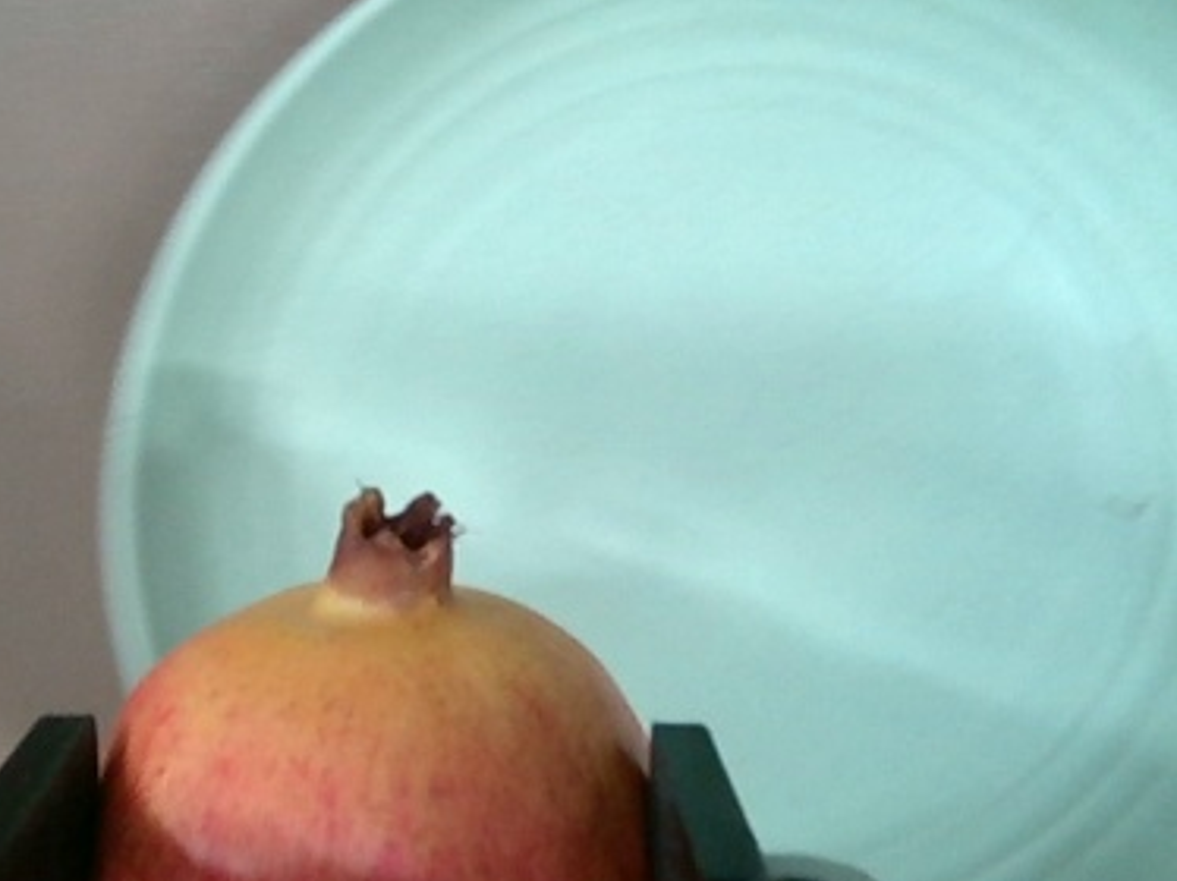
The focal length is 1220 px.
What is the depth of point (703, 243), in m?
0.223
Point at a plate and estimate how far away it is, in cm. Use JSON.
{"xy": [882, 309], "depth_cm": 22.3}
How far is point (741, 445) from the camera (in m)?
0.228
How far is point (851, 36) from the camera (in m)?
0.216
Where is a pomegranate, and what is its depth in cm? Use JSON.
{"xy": [372, 857], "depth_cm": 12.5}
